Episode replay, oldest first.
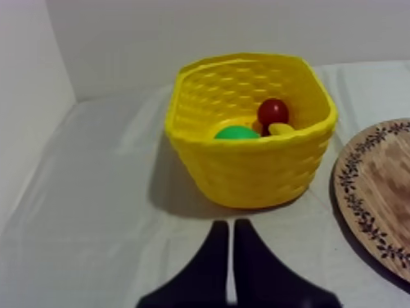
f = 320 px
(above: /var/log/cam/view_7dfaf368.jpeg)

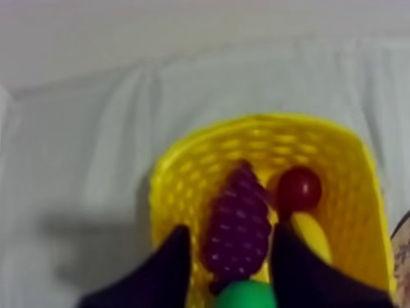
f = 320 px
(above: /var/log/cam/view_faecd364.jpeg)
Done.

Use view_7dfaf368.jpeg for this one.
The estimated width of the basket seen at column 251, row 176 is 173mm.
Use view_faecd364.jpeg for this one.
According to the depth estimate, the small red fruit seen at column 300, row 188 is 310mm from the camera.
